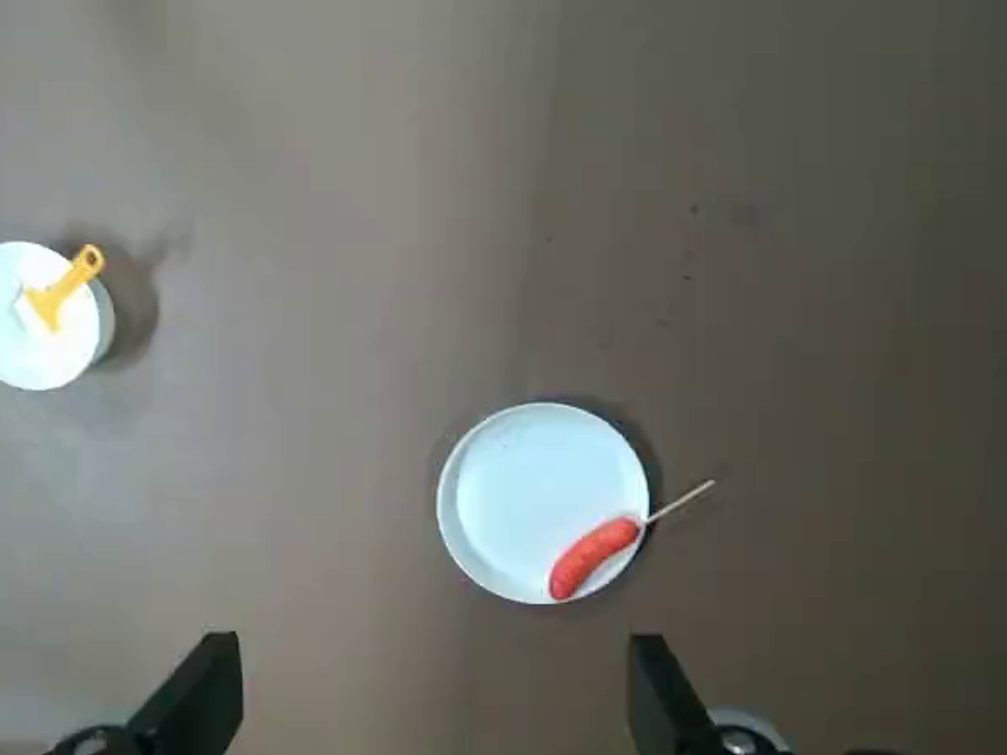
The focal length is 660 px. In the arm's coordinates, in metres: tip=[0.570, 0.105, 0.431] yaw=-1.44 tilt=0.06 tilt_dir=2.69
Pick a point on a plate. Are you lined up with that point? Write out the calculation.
Plate: at (524, 486)
Going straight down, the gripper lands at: (483, 392)
Error right in the picture: about 0.036 m
Error up in the picture: about -0.081 m
Picture right, in the arm's axes = (cos(yaw), sin(yaw)) = (cos(-1.44), sin(-1.44)) = (0.130, -0.991)
Picture up, in the arm's axes = (-sin(yaw), cos(yaw)) = (0.991, 0.130)
Move = error right * picture right + error up * picture up = 0.036 * (0.130, -0.991) + (-0.081) * (0.991, 0.130) = (-0.076, -0.046) m
New position = tip + move = (0.570, 0.105) + (-0.076, -0.046) = (0.494, 0.059) m
Length of the move = sqrt((-0.076)^2 + (-0.046)^2) = 0.089 m
Lined up (within 0.02 m)? 0.089 >= 0.02, so no
